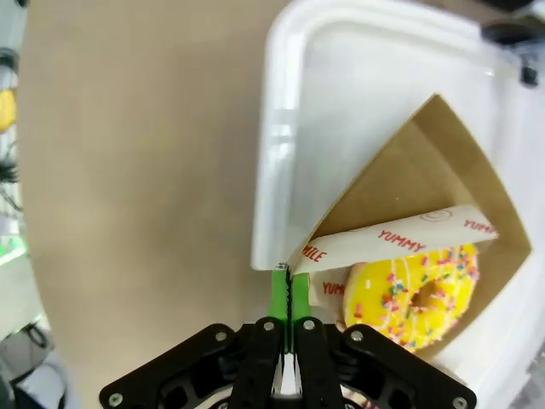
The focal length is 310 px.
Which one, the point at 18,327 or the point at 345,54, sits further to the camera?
the point at 18,327

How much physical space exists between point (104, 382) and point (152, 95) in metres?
0.338

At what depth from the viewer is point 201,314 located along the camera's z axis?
9.81 inches

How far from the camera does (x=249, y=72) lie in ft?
0.621

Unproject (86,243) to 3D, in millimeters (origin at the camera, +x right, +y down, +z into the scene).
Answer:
(-169, 29, 243)

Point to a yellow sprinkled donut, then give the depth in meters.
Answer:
[417,294], 0.155 meters

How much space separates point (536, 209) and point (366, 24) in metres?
0.197

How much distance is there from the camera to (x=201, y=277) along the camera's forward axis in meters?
0.238

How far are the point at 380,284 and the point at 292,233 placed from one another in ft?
0.256

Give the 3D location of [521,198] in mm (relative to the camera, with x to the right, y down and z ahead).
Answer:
(195, -9, 187)

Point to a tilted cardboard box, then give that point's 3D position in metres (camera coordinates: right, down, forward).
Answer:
[426,170], at (0.088, -0.023, 0.162)

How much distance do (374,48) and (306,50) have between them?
4.3cm

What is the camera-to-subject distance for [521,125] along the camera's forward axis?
0.561ft

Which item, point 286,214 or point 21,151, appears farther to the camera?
point 21,151

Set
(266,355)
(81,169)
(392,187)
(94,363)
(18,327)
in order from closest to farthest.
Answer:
(266,355) < (392,187) < (81,169) < (94,363) < (18,327)

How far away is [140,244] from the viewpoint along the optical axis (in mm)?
236

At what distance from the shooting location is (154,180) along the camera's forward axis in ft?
0.716

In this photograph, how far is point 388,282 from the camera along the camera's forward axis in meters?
0.149

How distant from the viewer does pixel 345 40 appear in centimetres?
16.6
